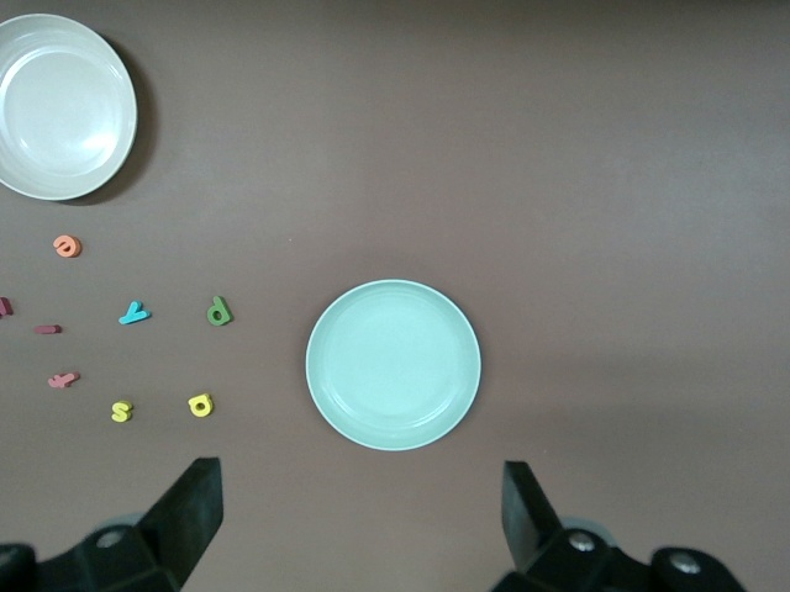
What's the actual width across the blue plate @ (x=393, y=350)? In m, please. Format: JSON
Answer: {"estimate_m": 0.198}
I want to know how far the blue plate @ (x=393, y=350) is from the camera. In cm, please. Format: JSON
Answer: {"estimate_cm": 56.0}
